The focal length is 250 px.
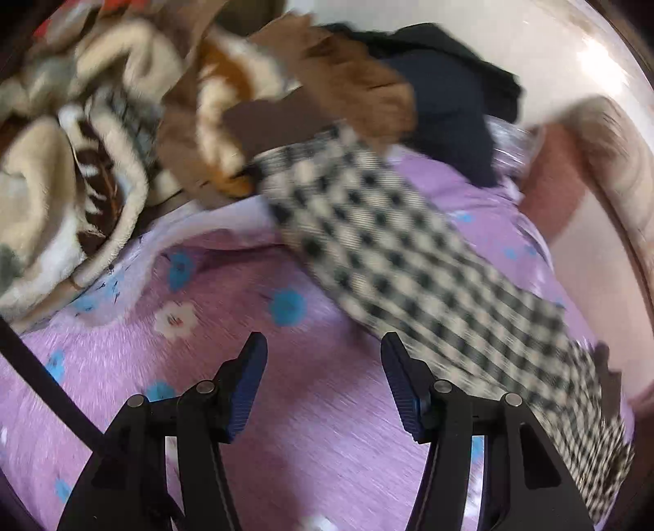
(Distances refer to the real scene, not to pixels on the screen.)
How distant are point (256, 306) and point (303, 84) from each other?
195 mm

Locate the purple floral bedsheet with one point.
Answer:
(286, 409)

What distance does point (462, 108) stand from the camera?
0.250 m

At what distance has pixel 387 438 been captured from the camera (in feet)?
0.428

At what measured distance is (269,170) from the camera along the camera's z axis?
16.9 cm

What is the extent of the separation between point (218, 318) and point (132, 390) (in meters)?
0.073

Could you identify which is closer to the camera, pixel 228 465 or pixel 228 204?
pixel 228 465

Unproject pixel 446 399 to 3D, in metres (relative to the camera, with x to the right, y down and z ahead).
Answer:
(0.039, 0.040, 0.067)

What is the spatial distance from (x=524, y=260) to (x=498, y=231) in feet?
0.225

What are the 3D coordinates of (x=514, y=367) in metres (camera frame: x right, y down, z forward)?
(0.160, 0.079, 0.157)

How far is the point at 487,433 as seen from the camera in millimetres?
57

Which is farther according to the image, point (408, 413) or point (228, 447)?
point (228, 447)

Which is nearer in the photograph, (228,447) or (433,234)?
(228,447)

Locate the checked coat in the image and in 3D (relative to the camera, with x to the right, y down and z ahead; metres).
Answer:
(393,262), at (0.050, -0.009, 0.183)

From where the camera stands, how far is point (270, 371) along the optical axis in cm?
13.5

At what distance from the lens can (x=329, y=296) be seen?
6.56 inches

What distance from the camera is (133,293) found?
0.397 ft

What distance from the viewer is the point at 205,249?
15.2cm

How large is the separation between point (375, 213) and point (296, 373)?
0.131 metres
